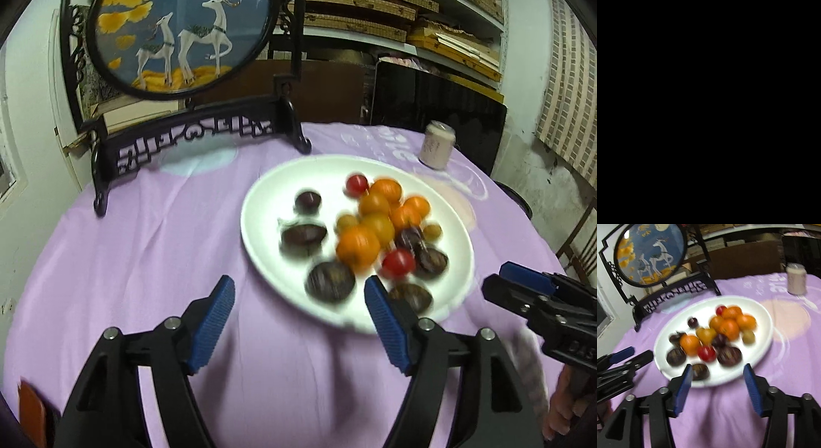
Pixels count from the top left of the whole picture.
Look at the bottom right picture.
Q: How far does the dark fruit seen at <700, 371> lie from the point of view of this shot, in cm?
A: 17.6 centimeters
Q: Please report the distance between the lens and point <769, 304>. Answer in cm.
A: 29.1 centimeters
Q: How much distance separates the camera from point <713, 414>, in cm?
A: 15.1 centimeters
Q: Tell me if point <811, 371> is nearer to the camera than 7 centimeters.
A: no
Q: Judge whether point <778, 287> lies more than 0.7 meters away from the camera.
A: no
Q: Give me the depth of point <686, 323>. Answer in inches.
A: 13.1 inches
